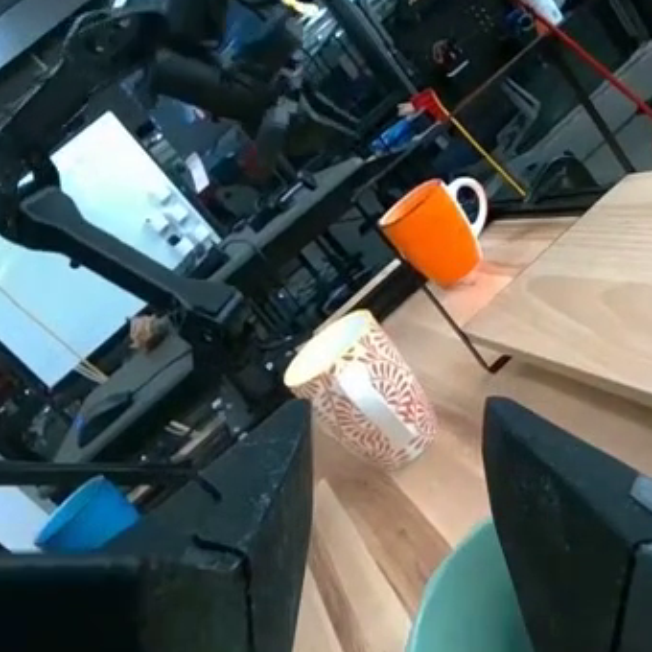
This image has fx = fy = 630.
To be in line with the white handle at 353,376, the fingertips should slide 0.008 meters left.
The approach depth from the fingertips to the white handle at 353,376 is about 0.303 meters.
